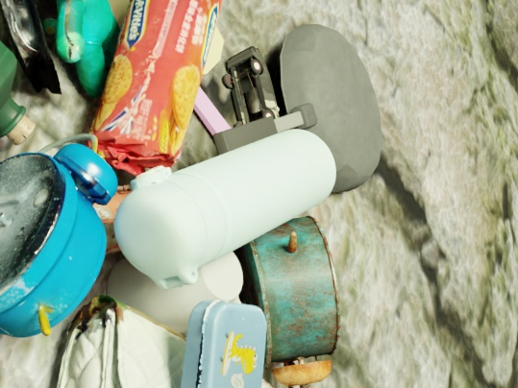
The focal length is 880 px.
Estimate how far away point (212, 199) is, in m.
0.59
